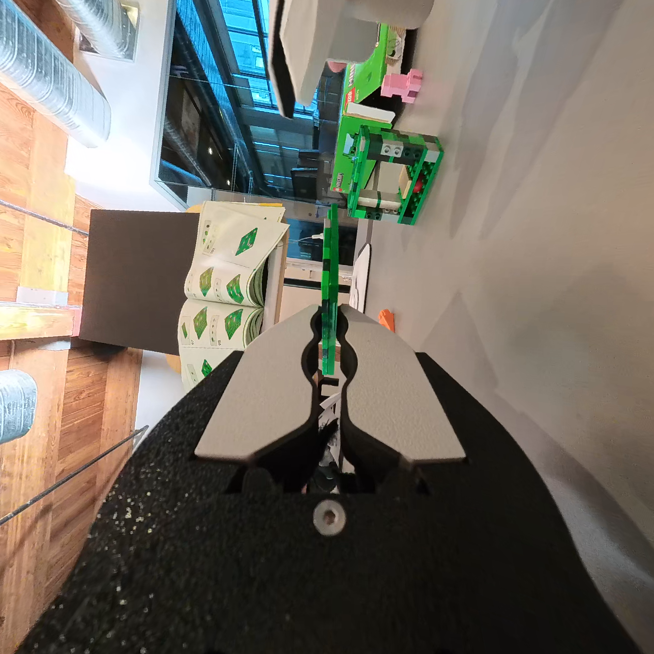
Query: Compared with the spot at pixel x=424, y=393, is the spot at pixel x=55, y=13 farther from the camera? (Y/N)
Result: Y
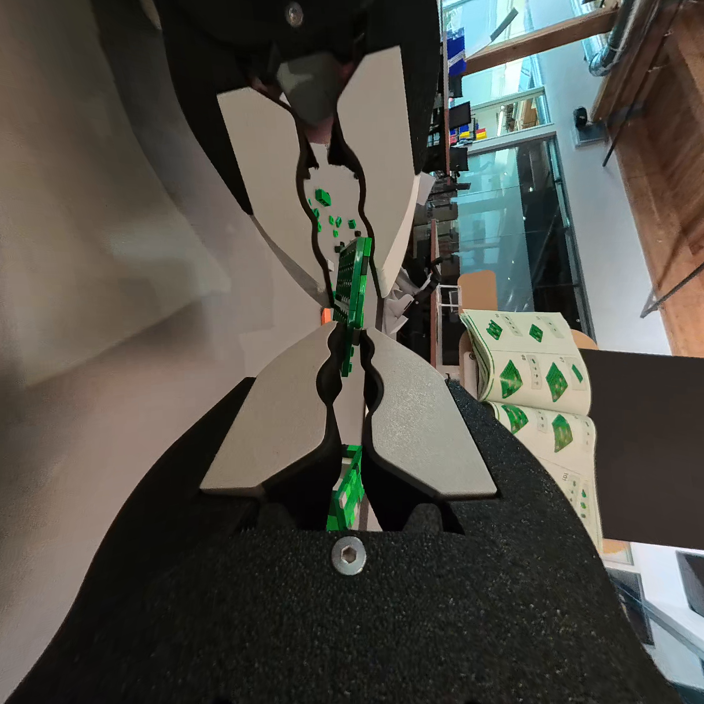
Query: Compared with the spot at pixel x=17, y=289, is the spot at pixel x=565, y=82 farther from the camera? (Y/N)
Result: Y
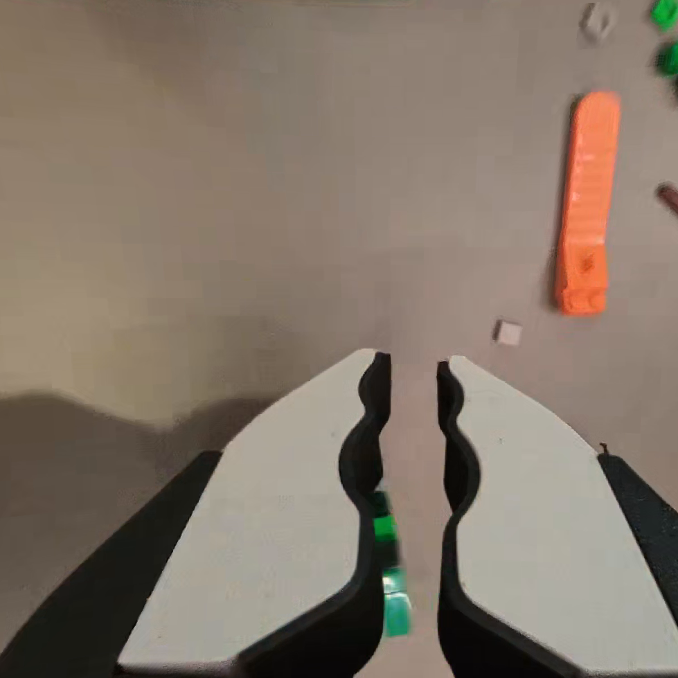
Query: Compared with the spot at pixel x=405, y=109, is the spot at pixel x=309, y=431 farther from the camera? (Y/N)
Result: N
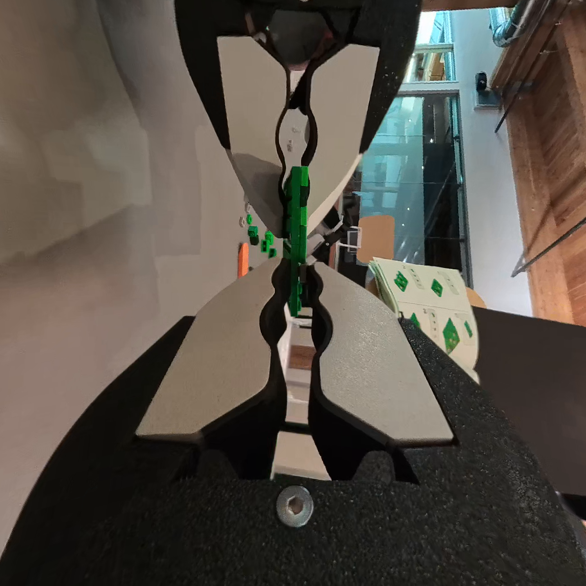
Query: Compared with the spot at pixel x=310, y=278, is the spot at pixel x=122, y=404 farther from the camera? (Y/N)
Result: N
